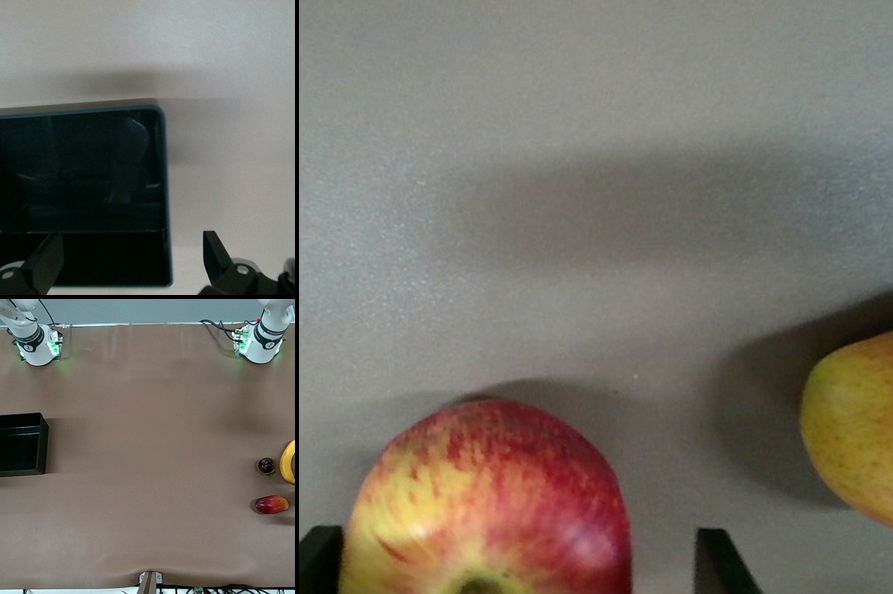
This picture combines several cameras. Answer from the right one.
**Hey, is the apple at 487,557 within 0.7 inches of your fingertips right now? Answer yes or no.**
no

